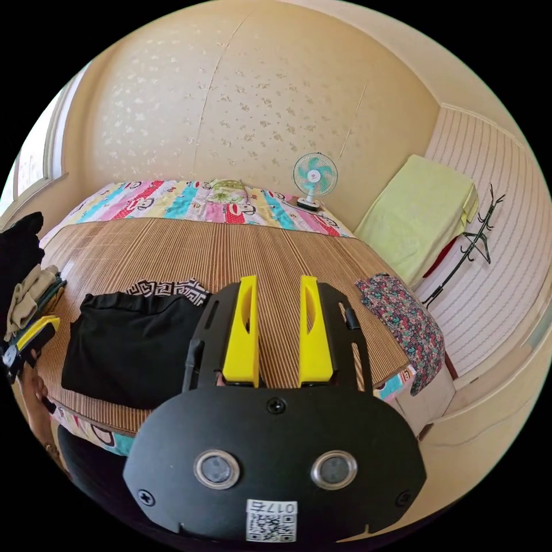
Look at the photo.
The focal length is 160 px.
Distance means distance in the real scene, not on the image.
**Question:** How far do you reckon the spot at pixel <338, 237> is from the spot at pixel <290, 186>?
**Answer:** 0.859m

**Question:** how far the spot at pixel <381, 308> from the spot at pixel <400, 213>
**Answer:** 1.736m

**Question:** camera distance: the spot at pixel <381, 308> less than the spot at pixel <187, 191>? True or false?
**Answer:** true

**Question:** Please tell me the depth of the spot at pixel <290, 186> as seen from the camera.
**Answer:** 1.509m

**Question:** Looking at this photo, what's the depth of the spot at pixel <399, 265>?
**Answer:** 1.583m

**Question:** Depth reading at the spot at pixel <354, 406>?
**Answer:** 0.043m

**Question:** Report the depth value at the spot at pixel <400, 213>.
**Answer:** 1.524m

**Question:** Could you work out the distance between the spot at pixel <354, 406> and the spot at pixel <187, 191>?
**Answer:** 1.448m

